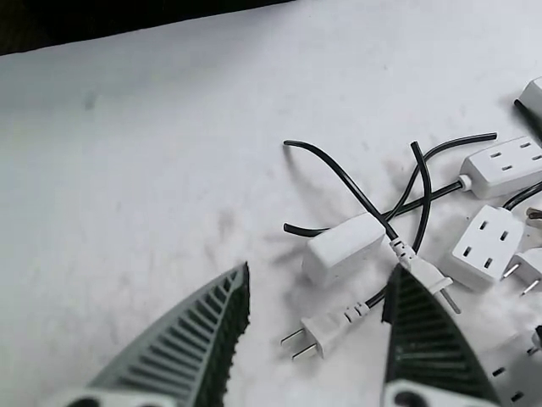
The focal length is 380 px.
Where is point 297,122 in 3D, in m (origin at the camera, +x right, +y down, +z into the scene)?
(0.024, -0.055, 0.275)

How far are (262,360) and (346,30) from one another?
26.2cm

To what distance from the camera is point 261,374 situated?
7.71 inches

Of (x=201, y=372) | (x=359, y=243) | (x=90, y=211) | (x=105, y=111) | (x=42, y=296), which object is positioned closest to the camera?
(x=201, y=372)

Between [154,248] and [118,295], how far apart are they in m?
0.033

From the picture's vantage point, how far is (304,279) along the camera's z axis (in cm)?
21.8

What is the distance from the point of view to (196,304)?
0.108m

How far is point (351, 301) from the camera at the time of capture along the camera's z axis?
0.211 meters

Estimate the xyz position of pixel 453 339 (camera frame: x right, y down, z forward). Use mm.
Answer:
(45, 33, 92)

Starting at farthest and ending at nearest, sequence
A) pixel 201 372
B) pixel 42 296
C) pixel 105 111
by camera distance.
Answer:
pixel 105 111 → pixel 42 296 → pixel 201 372

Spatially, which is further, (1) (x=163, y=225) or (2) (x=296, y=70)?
(2) (x=296, y=70)

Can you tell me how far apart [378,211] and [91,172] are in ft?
0.636

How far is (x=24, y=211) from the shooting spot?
0.848 ft

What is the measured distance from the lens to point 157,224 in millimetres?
244

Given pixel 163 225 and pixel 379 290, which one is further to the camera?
pixel 163 225

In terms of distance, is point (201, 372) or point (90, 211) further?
point (90, 211)

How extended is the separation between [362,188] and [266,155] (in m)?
0.068

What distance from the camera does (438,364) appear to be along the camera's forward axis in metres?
0.086

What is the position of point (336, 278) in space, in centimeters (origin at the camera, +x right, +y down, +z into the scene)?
(3.9, 4.3, 20.9)

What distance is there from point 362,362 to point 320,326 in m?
0.028

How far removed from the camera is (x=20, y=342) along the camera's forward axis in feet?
0.707

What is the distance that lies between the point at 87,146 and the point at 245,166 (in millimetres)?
119

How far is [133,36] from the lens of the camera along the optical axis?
0.339m
